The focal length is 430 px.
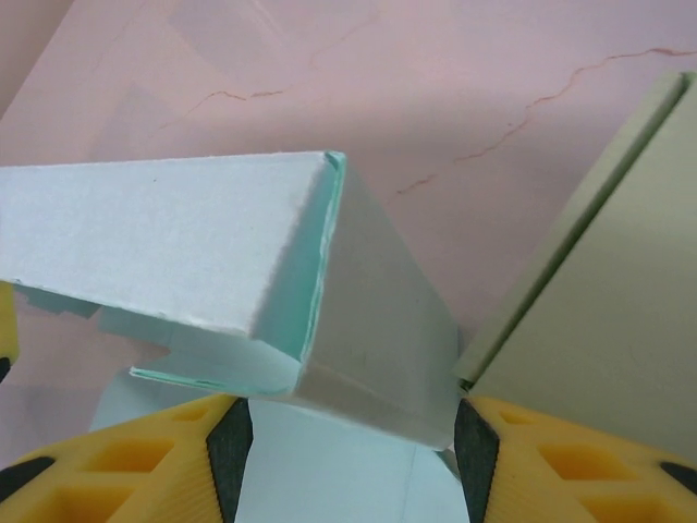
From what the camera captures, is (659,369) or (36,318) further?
(36,318)

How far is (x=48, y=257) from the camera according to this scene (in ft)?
0.327

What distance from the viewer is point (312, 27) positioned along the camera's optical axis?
0.871 ft

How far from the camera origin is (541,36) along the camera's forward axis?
0.593 ft

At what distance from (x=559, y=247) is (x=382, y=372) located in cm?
5.8

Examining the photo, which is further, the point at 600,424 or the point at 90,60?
the point at 90,60

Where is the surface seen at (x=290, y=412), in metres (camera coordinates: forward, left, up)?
(0.184, 0.024, -0.065)

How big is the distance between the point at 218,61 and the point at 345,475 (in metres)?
0.287

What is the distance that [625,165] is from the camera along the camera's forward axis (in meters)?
0.110

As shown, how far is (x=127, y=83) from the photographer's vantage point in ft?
1.237

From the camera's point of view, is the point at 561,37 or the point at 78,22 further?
the point at 78,22

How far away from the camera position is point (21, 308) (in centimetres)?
34.6

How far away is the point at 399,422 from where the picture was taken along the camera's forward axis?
10.4 cm

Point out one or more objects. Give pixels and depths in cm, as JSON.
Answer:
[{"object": "olive board", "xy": [592, 306], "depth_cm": 10.2}]

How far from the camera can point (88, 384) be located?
26.5cm

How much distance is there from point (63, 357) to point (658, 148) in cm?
33.9

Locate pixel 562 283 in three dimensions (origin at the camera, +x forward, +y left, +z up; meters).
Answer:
(0.107, -0.054, -0.006)

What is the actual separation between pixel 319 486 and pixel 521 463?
125mm
